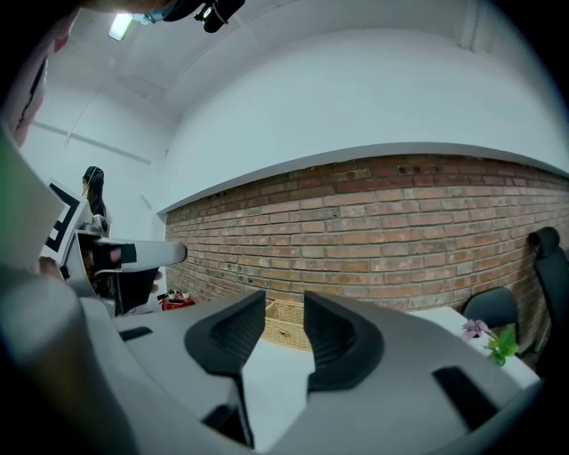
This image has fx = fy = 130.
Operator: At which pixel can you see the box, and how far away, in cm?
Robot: (285, 324), 34 centimetres
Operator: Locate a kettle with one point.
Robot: I'd need a view that shows the kettle, and this one doesn't.
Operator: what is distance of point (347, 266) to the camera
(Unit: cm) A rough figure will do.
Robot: 53 centimetres
